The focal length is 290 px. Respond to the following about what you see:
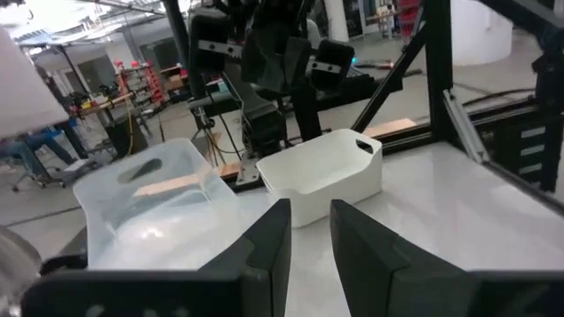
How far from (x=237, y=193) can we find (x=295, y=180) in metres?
0.142

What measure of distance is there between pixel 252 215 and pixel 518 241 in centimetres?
39.0

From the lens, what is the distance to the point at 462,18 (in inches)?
135.73

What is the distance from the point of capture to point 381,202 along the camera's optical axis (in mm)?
468

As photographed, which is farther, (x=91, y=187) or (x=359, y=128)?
(x=359, y=128)

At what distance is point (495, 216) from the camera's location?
0.377 metres

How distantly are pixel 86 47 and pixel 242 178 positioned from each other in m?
4.577

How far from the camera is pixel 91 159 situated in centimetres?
401.2

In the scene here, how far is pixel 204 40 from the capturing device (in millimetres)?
311

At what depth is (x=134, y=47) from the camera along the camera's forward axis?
4.330m

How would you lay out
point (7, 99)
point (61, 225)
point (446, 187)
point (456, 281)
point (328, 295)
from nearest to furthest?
point (456, 281)
point (7, 99)
point (328, 295)
point (446, 187)
point (61, 225)

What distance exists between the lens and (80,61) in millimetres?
3989

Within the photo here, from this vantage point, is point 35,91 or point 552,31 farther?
point 552,31

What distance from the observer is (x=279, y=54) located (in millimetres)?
325

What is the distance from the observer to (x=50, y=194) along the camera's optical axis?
12.200 feet

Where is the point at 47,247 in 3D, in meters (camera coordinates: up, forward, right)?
(-0.769, 2.475, -2.027)

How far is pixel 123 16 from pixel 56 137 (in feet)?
6.439

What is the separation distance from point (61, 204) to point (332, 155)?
12.479ft

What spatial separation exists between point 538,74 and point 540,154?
6.51 inches

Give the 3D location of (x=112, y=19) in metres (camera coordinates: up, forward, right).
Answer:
(1.977, 4.107, -2.420)

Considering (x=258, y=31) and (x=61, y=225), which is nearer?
(x=258, y=31)

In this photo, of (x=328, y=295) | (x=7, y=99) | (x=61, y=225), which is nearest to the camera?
(x=7, y=99)

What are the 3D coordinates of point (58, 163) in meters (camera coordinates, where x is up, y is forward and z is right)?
(-0.076, 4.071, -3.175)
